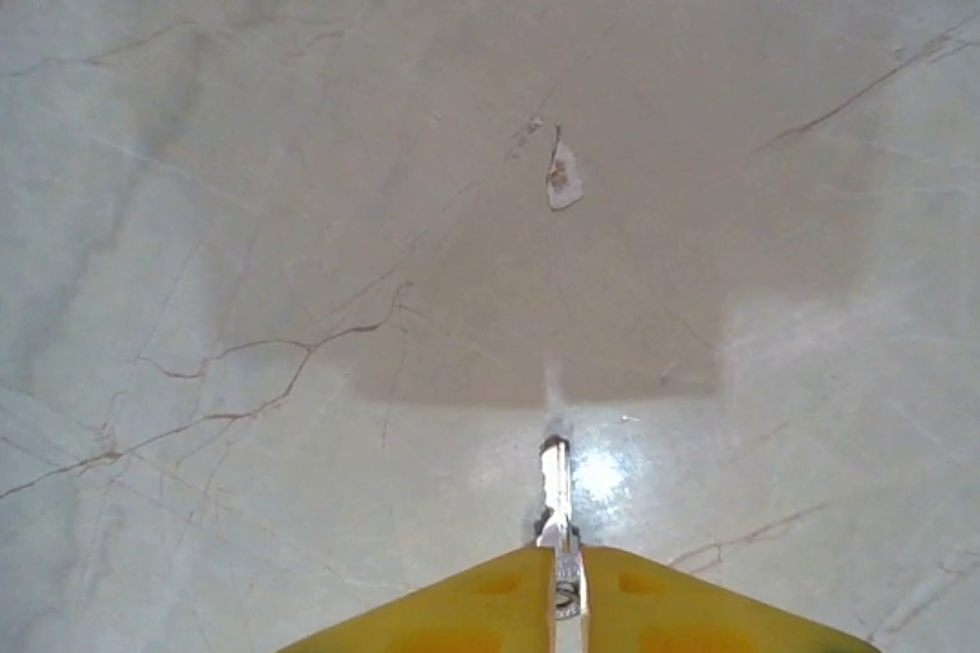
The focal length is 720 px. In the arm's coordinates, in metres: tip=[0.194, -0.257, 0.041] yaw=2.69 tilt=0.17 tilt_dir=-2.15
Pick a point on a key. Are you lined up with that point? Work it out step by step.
Key: pixel (558, 479)
Where the gripper would land: (563, 476)
Error right in the image ≈ -0.001 m
Error up in the image ≈ 0.000 m
Image right, in the arm's axes = (cos(yaw), sin(yaw)) = (cos(2.69), sin(2.69)) = (-0.900, 0.436)
Image up, in the arm's axes = (-sin(yaw), cos(yaw)) = (-0.436, -0.900)
Move = error right × image right + error up × image up = -0.001 × (-0.900, 0.436) + 0.000 × (-0.436, -0.900) = (0.001, 0.000) m
Goal = tip + move = (0.194, -0.257) + (0.001, 0.000) = (0.195, -0.257) m
Length of the move = √(0.001² + 0.000²) = 0.001 m
Lined up (within 0.02 m)? 0.001 < 0.02, so yes
